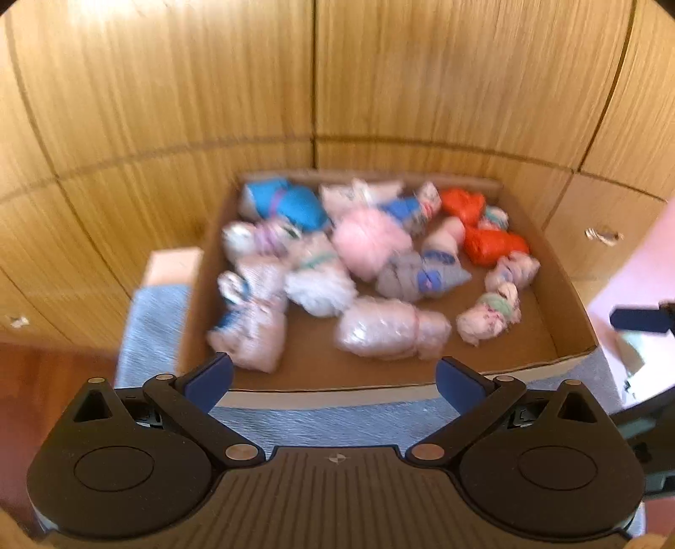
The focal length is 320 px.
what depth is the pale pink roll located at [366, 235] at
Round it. 25 centimeters
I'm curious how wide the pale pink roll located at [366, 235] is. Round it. 5 centimeters
